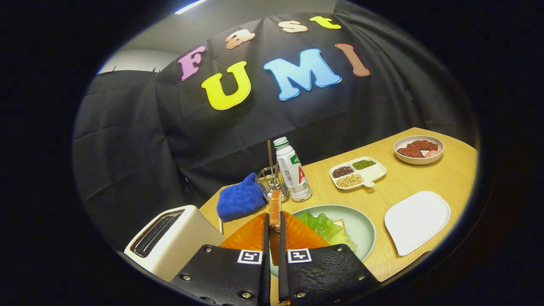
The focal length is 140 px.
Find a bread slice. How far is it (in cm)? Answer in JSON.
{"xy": [338, 222], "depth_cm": 20.6}
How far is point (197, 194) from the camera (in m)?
0.910
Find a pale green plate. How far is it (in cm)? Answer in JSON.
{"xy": [363, 227], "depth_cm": 17.2}
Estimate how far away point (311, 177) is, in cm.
51.5
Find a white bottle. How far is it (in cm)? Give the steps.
Location: (292, 170)
Edge pixels: (281, 173), (301, 165)
Span in pixels = √((301 − 281)² + (173 − 165)²) = 22 px
Physical span ≈ 5.9 cm
Distance = focal length × physical span / span in pixels = 140 × 5.9 / 22 = 37.5 cm
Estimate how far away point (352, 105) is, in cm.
58.7
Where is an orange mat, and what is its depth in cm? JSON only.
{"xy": [250, 236], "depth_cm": 9.1}
